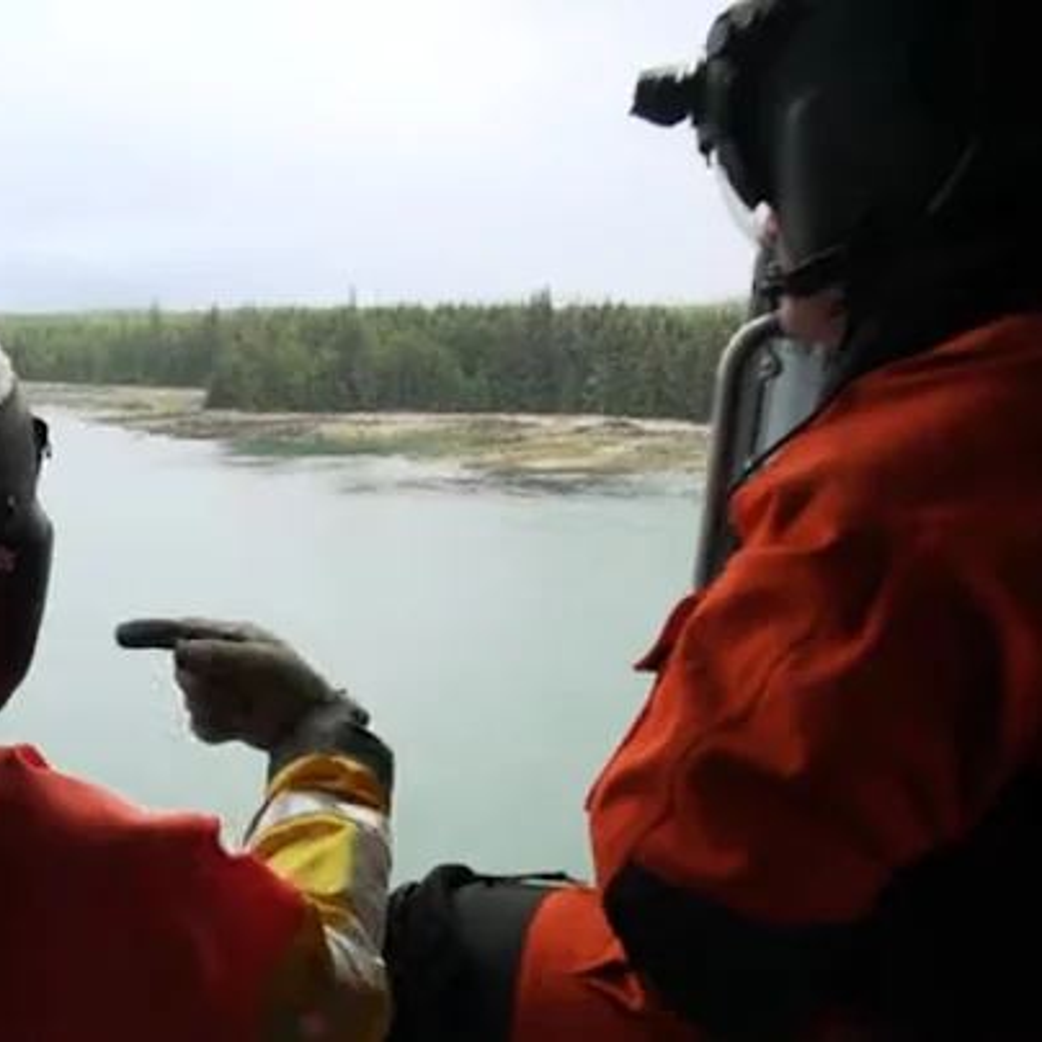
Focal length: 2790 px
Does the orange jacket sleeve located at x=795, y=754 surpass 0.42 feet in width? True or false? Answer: True
